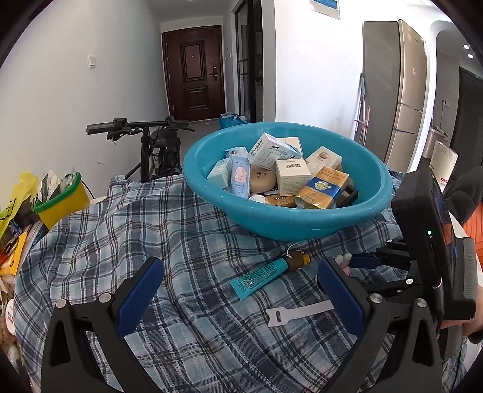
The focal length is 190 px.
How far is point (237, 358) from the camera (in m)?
0.13
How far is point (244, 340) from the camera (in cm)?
15.2
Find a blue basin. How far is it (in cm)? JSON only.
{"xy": [286, 224], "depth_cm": 16.4}
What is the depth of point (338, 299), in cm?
7.8
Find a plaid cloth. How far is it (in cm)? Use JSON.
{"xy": [196, 339], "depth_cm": 15.0}
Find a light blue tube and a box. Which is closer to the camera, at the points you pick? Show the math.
Light blue tube: at (245, 285), depth ≈ 20.1 cm
Box: at (292, 173), depth ≈ 28.5 cm
Comparison: 20.1 < 28.5
Closer to the camera: light blue tube
